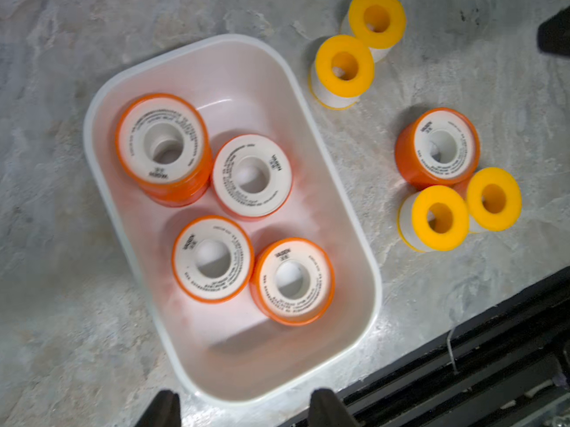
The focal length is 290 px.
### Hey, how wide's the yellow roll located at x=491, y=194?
5cm

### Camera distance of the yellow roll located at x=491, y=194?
29cm

